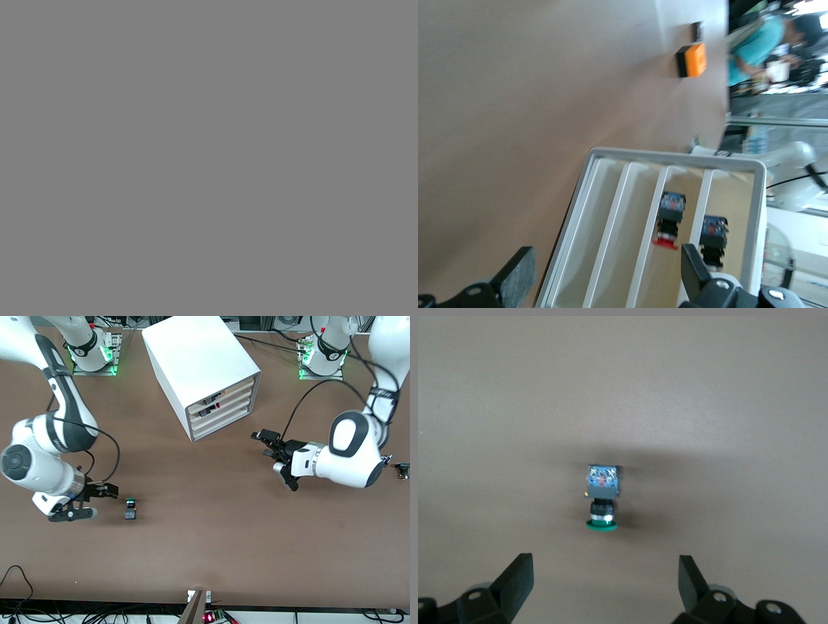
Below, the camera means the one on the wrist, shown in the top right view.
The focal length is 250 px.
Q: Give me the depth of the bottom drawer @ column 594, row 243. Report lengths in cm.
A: 42 cm
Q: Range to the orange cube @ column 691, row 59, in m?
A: 0.72 m
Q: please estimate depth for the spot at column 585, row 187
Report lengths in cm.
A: 44 cm
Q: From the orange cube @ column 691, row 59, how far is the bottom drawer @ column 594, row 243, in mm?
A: 579 mm
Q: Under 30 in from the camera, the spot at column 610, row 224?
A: yep
